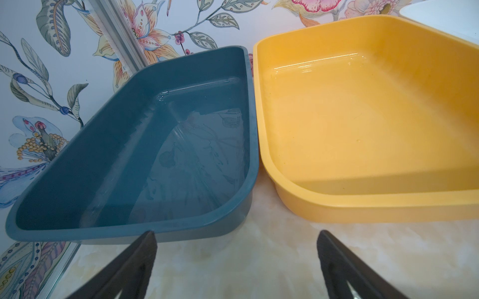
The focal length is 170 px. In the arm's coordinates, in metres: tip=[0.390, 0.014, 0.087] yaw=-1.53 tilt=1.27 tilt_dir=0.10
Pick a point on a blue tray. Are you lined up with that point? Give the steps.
Blue tray: at (157, 168)
Going straight down, the gripper lands at: (254, 273)
Error right in the image ≈ -0.139 m
Error up in the image ≈ 0.129 m
Image right, in the arm's axes = (cos(yaw), sin(yaw)) = (cos(-1.53), sin(-1.53)) = (0.041, -0.999)
Image up, in the arm's axes = (-sin(yaw), cos(yaw)) = (0.999, 0.041)
Move = error right × image right + error up × image up = -0.139 × (0.041, -0.999) + 0.129 × (0.999, 0.041) = (0.123, 0.144) m
New position = tip + move = (0.390, 0.014) + (0.123, 0.144) = (0.513, 0.158) m
Length of the move = √(0.123² + 0.144²) = 0.189 m
Lined up (within 0.02 m)? 0.189 ≥ 0.02, so no
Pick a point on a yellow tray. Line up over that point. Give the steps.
Yellow tray: at (366, 86)
Going straight down, the gripper lands at: (254, 273)
Error right in the image ≈ 0.208 m
Error up in the image ≈ 0.231 m
Image right, in the arm's axes = (cos(yaw), sin(yaw)) = (cos(-1.53), sin(-1.53)) = (0.041, -0.999)
Image up, in the arm's axes = (-sin(yaw), cos(yaw)) = (0.999, 0.041)
Move = error right × image right + error up × image up = 0.208 × (0.041, -0.999) + 0.231 × (0.999, 0.041) = (0.239, -0.198) m
New position = tip + move = (0.390, 0.014) + (0.239, -0.198) = (0.629, -0.184) m
Length of the move = √(0.239² + (-0.198)²) = 0.310 m
Lined up before the move (within 0.02 m)? 0.310 ≥ 0.02, so no
